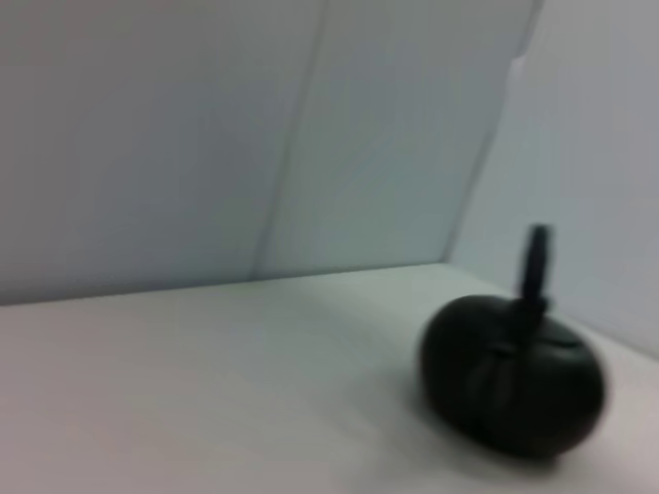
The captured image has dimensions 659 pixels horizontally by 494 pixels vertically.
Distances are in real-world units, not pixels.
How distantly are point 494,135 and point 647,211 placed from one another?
0.22 meters

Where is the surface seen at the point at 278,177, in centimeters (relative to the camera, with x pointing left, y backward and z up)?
(4.1, -58.3, 6.7)

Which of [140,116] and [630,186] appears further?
[630,186]

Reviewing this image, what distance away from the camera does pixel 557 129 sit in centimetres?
82.9

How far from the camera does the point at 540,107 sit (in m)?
0.84

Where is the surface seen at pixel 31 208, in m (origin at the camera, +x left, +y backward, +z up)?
(0.192, -0.419, 0.027)

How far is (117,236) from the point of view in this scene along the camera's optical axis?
47.6 cm

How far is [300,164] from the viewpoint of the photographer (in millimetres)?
598

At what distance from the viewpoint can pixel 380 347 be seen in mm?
547

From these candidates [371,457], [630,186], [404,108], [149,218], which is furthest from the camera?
[630,186]

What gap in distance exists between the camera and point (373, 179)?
69.9 cm

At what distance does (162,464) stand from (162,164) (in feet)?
0.79

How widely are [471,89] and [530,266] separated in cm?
42.0

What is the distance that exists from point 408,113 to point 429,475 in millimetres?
434

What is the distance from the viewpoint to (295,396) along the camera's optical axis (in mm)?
422

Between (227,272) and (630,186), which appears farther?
(630,186)

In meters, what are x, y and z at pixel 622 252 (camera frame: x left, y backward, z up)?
(-0.372, -0.787, -0.004)

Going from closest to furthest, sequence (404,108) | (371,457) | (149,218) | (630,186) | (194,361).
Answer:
(371,457)
(194,361)
(149,218)
(404,108)
(630,186)

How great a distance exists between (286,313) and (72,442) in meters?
0.26

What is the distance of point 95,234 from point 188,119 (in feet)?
0.36

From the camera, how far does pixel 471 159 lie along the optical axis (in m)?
0.86

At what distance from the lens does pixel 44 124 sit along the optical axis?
404 millimetres

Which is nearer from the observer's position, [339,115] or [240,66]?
[240,66]
